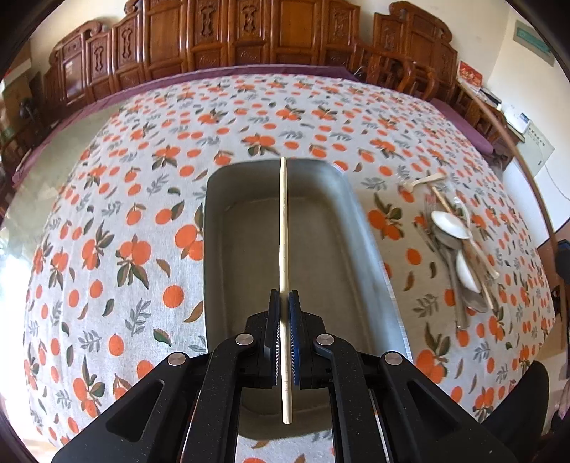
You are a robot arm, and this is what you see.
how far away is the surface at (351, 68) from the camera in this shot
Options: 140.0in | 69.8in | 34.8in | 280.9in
34.8in
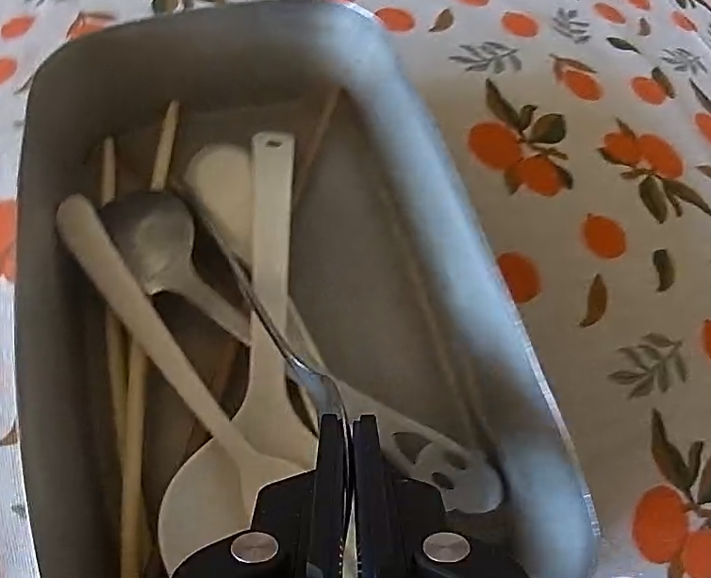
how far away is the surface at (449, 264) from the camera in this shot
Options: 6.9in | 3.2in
6.9in
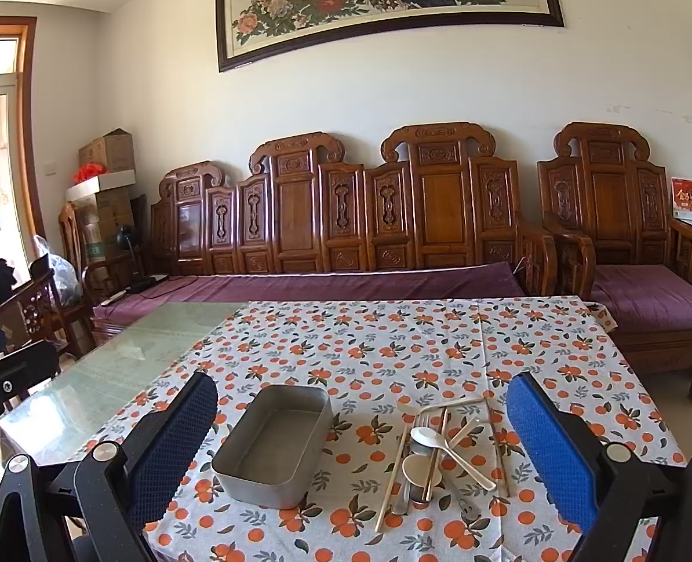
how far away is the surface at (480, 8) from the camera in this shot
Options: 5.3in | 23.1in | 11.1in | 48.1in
48.1in
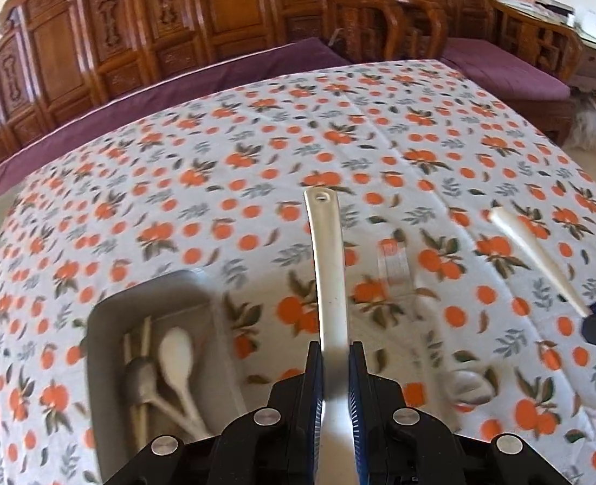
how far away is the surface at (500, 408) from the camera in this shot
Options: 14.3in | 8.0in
8.0in
